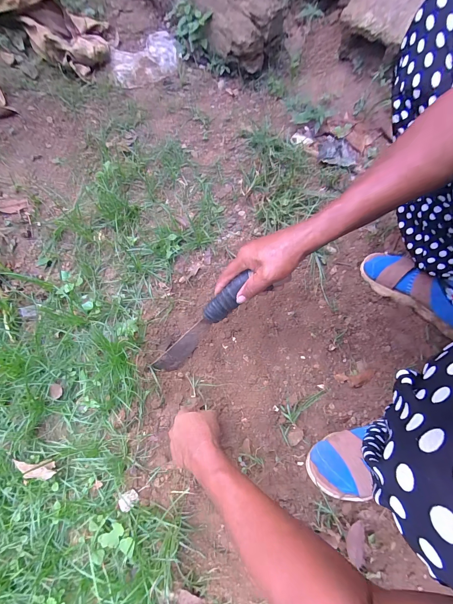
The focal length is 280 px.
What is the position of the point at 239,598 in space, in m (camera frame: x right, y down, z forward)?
(0.019, 0.441, 0.343)

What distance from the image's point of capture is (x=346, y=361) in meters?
0.532

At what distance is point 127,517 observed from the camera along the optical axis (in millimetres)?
363

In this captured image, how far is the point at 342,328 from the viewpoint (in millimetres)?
559

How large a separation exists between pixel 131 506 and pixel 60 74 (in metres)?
1.074

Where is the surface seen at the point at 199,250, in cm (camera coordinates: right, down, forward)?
(-6.1, -9.3, 60.3)

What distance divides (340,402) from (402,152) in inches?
14.72

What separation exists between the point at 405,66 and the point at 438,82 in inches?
2.59

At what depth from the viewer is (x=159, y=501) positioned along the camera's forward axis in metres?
0.386

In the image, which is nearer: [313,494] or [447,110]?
[447,110]

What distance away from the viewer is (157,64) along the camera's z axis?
36.63 inches

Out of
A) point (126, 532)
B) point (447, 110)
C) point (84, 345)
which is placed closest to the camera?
point (447, 110)

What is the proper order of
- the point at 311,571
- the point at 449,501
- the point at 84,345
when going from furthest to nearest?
the point at 84,345
the point at 311,571
the point at 449,501

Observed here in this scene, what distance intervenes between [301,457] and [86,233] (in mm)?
605

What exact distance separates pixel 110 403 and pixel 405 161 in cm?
51.8

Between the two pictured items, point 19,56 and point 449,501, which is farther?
point 19,56

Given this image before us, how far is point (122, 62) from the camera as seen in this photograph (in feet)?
2.985

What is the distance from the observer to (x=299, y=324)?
0.557 meters

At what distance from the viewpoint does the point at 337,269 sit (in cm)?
62.6

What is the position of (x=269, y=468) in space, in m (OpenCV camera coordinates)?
(0.069, 0.285, 0.427)

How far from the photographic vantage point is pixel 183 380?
480 mm

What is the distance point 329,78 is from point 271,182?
39.8 centimetres

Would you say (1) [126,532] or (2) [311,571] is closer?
(2) [311,571]
